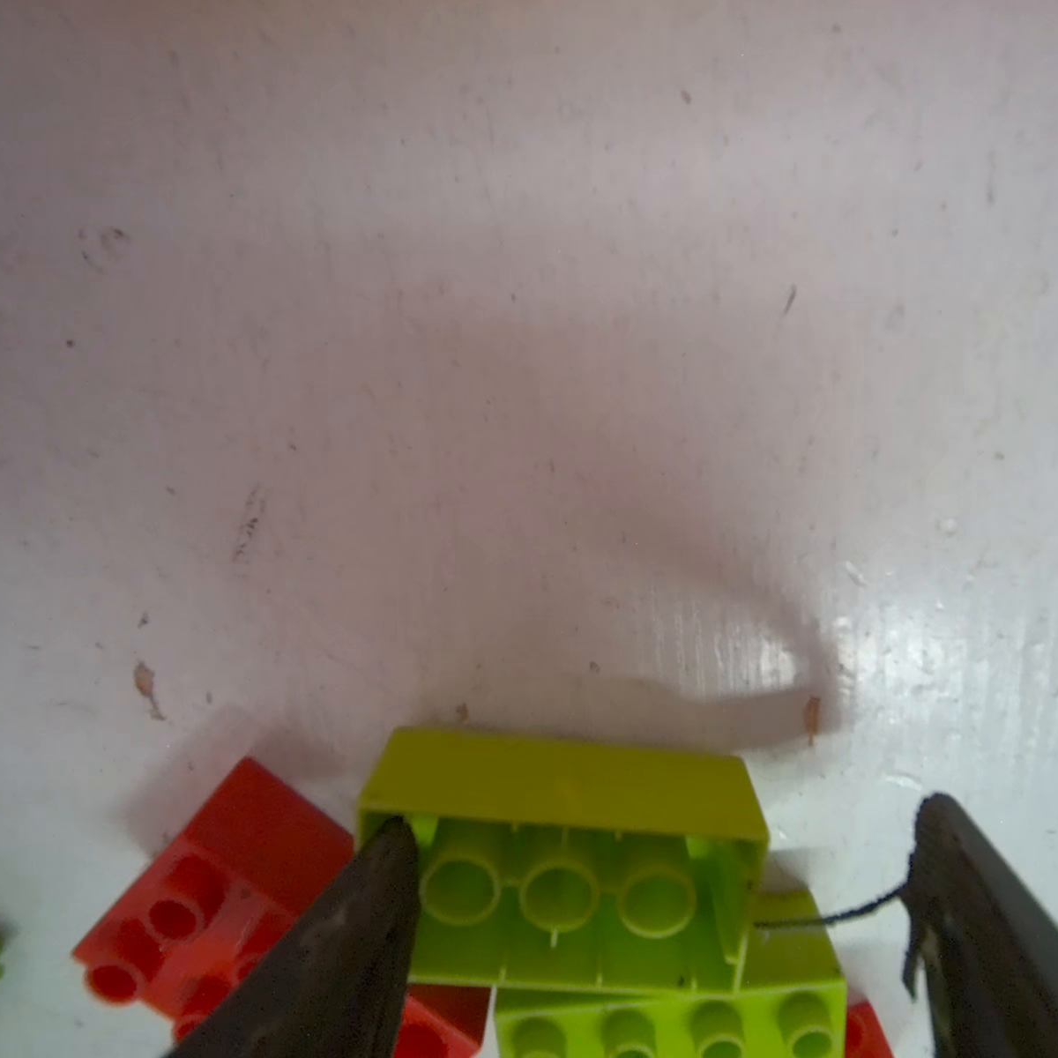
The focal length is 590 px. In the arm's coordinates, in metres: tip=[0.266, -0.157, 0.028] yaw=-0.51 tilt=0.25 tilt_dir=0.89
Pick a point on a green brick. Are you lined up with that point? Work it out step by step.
Green brick: at (595, 853)
Where the gripper would land: (610, 861)
Error right in the image ~ -0.002 m
Error up in the image ~ 0.001 m
Image right, in the arm's axes = (cos(yaw), sin(yaw)) = (cos(-0.51), sin(-0.51)) = (0.873, -0.488)
Image up, in the arm's axes = (-sin(yaw), cos(yaw)) = (0.488, 0.873)
Move = error right * image right + error up * image up = -0.002 * (0.873, -0.488) + 0.001 * (0.488, 0.873) = (-0.001, 0.002) m
Goal = tip + move = (0.266, -0.157) + (-0.001, 0.002) = (0.265, -0.155) m
Distance to move = sqrt((-0.001)**2 + 0.002**2) = 0.002 m
Lined up (within 0.02 m)? 0.002 < 0.02, so yes
